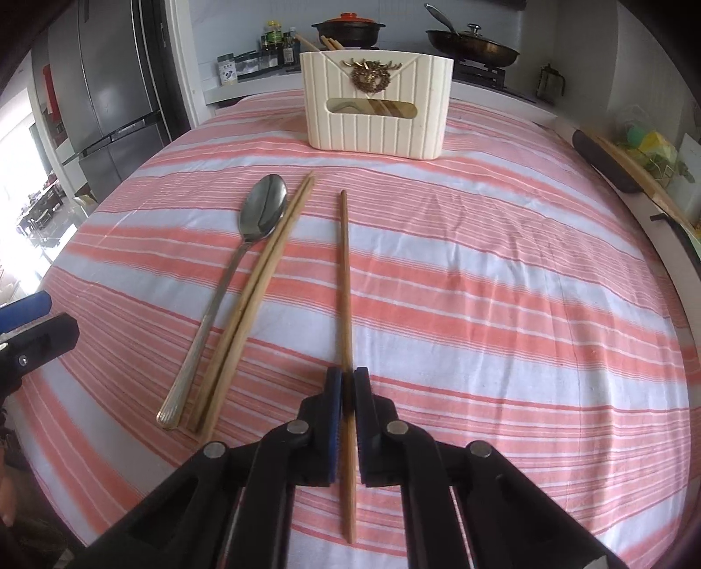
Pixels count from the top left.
Note to self: check how much farther pixel (415, 248) is from the camera than pixel (331, 522). Use millimeters. Number only. 93
Please tell me the depth of pixel (178, 332) as seen from the camera. Use millimeters. Number only. 145
Which would the camera see as farther away: pixel (317, 124) or pixel (448, 408)? pixel (317, 124)
What depth does the camera see pixel (223, 154) at? Use millimeters. Number only. 296
What's the range from the camera to pixel (438, 216)? Use millimeters. Number only. 200
